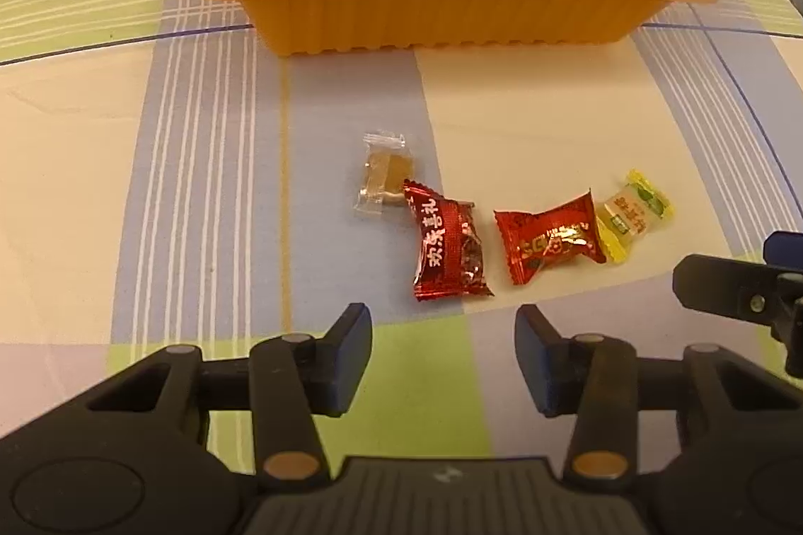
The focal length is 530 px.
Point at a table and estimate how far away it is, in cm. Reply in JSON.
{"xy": [71, 177], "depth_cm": 21.0}
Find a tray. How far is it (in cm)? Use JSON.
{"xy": [454, 22], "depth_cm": 26.1}
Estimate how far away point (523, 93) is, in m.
0.282
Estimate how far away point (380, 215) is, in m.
0.229
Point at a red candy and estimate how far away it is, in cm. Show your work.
Location: (446, 249)
Edges: (443, 196), (453, 297)
Apparent size = √((453 − 443)² + (297 − 196)²) = 101 px
True size ≈ 4.2 cm
Depth = focal length × true size / apparent size = 530 × 4.2 / 101 = 22.0 cm
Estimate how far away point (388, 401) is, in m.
0.188
